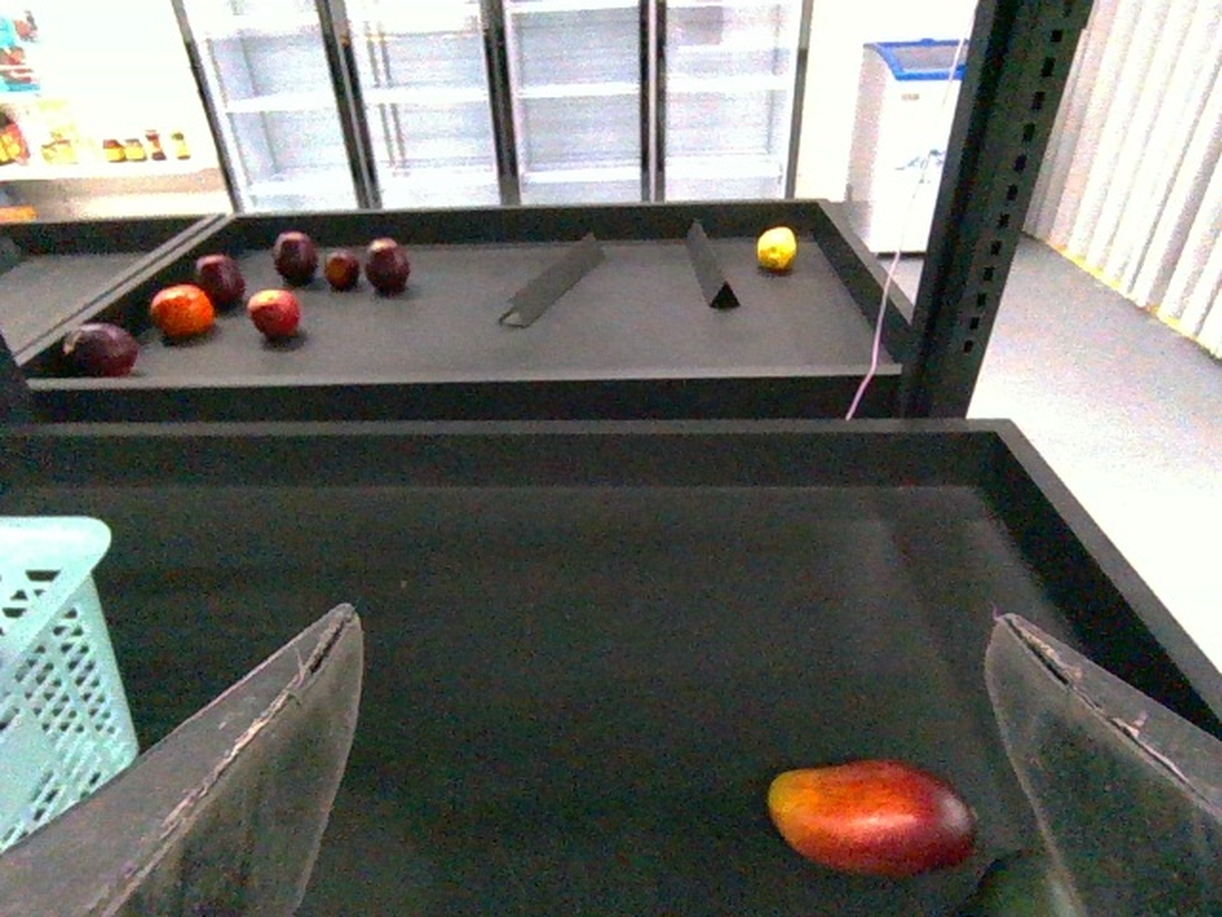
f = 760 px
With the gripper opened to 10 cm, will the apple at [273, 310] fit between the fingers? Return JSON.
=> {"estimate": true}
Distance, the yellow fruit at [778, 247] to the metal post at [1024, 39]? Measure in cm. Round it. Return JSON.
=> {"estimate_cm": 75}
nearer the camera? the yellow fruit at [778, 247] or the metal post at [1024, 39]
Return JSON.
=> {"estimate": "metal post"}
